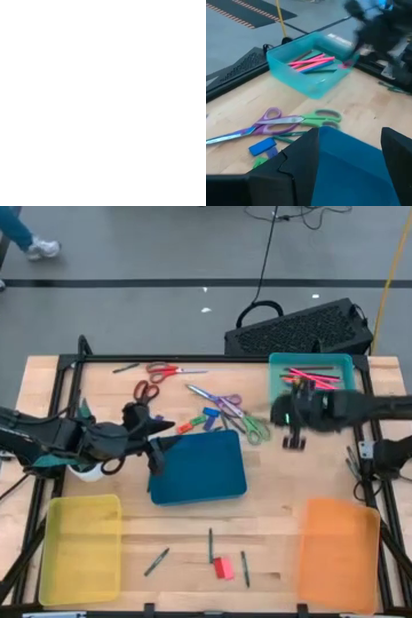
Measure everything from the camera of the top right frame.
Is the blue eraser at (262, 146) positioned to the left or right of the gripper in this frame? left
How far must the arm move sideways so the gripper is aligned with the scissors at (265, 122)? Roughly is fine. left: 16 cm
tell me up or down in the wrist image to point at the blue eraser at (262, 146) down
